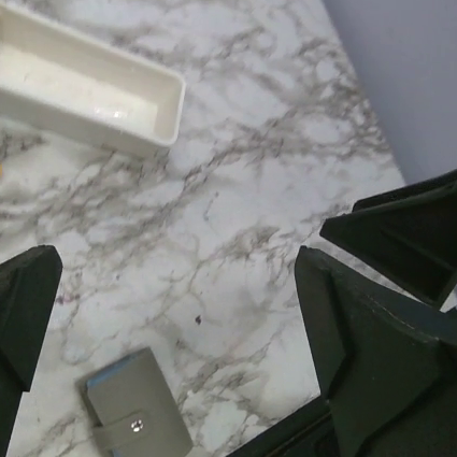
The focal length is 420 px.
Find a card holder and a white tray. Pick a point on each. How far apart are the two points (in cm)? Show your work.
Card holder: pixel (128, 397), depth ≈ 39.2 cm
White tray: pixel (48, 75), depth ≈ 47.7 cm
Difference in the image plane ≈ 34.3 cm
Depth difference = 47.7 - 39.2 = 8.5 cm
Distance = √(difference in the image plane² + depth difference²) = √(34.3² + 8.5²) = 35.3 cm
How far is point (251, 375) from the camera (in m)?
0.48
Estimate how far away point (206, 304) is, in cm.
48.2
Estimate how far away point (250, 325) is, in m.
0.50
